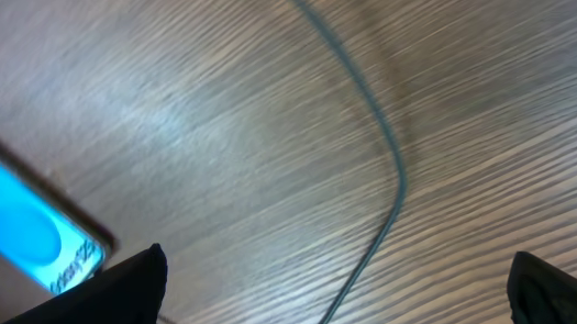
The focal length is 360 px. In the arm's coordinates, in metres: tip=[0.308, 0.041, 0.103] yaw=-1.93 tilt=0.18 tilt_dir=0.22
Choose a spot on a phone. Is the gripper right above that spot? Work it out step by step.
Phone: pixel (56, 244)
Going straight down, the gripper lands at: (358, 143)
Error right in the image ≈ -0.206 m
Error up in the image ≈ -0.077 m
Image right, in the arm's axes = (cos(yaw), sin(yaw)) = (cos(-1.93), sin(-1.93)) = (-0.352, -0.936)
Image up, in the arm's axes = (-sin(yaw), cos(yaw)) = (0.936, -0.352)
Move = error right × image right + error up × image up = -0.206 × (-0.352, -0.936) + (-0.077) × (0.936, -0.352) = (0.000, 0.220) m
New position = tip + move = (0.308, 0.041) + (0.000, 0.220) = (0.308, 0.261) m
Distance to move = √(0.000² + 0.220²) = 0.220 m
Lined up (within 0.02 m)? 0.220 ≥ 0.02, so no
